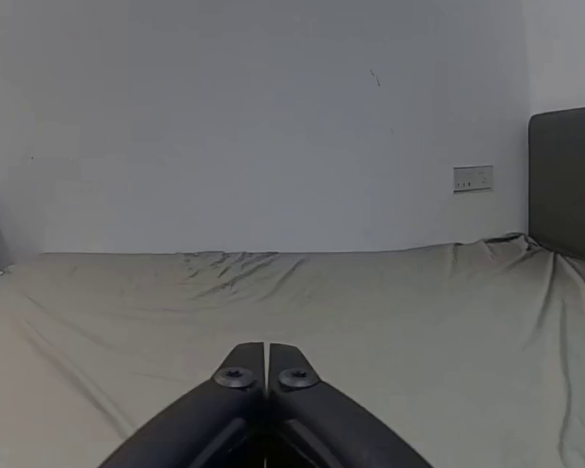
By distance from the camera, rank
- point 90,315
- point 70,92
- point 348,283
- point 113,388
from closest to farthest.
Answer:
1. point 113,388
2. point 90,315
3. point 348,283
4. point 70,92

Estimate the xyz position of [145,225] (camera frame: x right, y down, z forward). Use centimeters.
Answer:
(-55.9, -2.2, 154.8)

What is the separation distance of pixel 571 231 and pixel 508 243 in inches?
11.08

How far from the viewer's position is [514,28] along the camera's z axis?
4.773ft

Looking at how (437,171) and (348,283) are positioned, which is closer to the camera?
(348,283)

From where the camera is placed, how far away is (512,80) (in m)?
1.498

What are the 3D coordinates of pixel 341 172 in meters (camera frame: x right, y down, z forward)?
(0.183, -0.223, 1.542)

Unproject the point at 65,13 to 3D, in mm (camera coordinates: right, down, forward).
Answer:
(-915, -853, 1360)

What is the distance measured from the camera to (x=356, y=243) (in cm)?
159.8

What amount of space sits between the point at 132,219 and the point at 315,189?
703mm

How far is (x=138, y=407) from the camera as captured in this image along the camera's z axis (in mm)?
628

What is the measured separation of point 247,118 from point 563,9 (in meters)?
1.262

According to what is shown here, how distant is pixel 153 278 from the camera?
4.219 ft

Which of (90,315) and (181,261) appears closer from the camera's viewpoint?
(90,315)

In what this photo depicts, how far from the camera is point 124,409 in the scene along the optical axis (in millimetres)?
618

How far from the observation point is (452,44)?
1.462m

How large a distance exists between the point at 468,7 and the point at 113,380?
172.1 cm

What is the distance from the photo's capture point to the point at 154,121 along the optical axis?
1.471 meters

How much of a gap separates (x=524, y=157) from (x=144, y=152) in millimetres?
1523

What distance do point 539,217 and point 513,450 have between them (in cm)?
123.9

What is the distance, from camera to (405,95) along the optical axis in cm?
149.6

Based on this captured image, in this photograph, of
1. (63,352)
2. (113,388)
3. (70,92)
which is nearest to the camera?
(113,388)

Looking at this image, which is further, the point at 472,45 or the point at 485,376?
the point at 472,45
